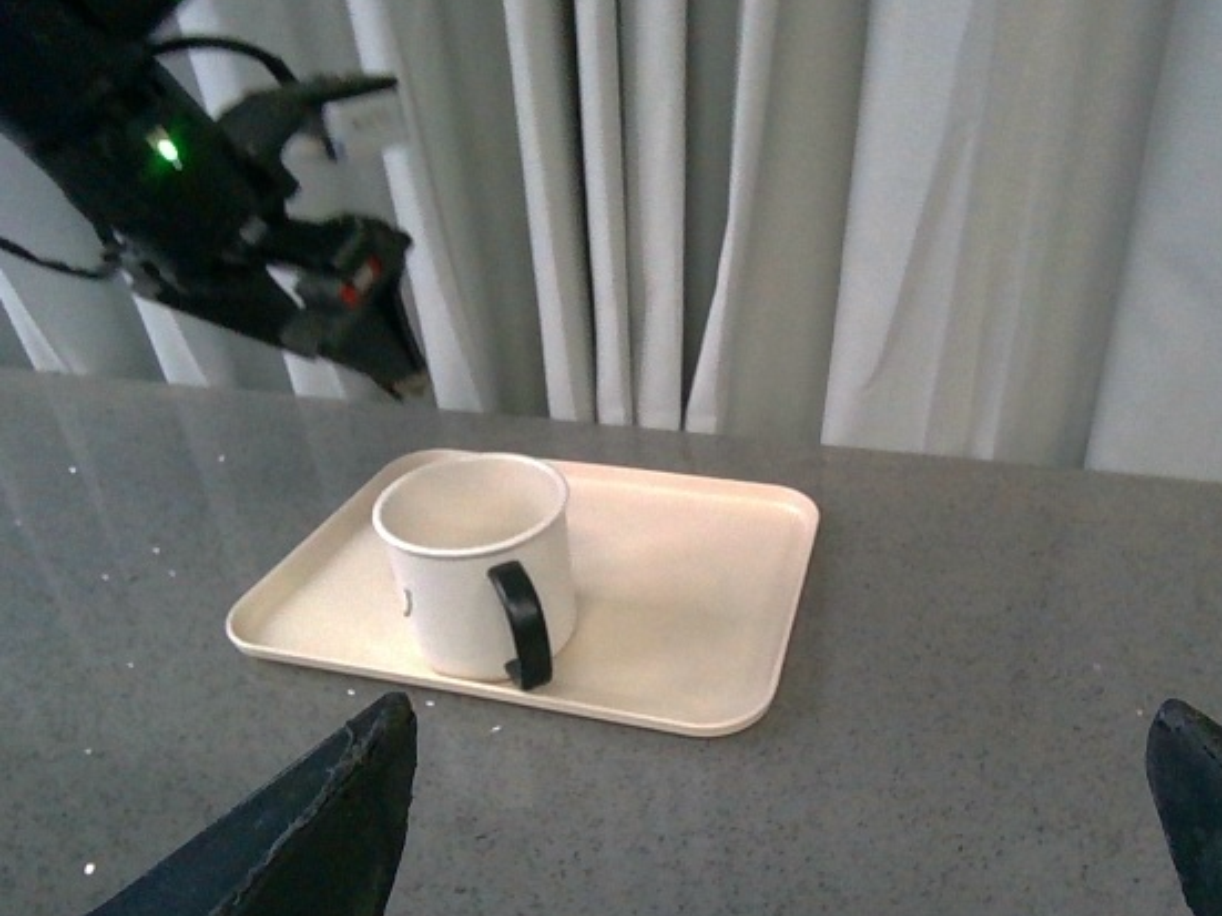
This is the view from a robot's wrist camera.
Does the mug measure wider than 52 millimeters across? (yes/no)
yes

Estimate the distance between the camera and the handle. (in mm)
Maybe 408 millimeters.

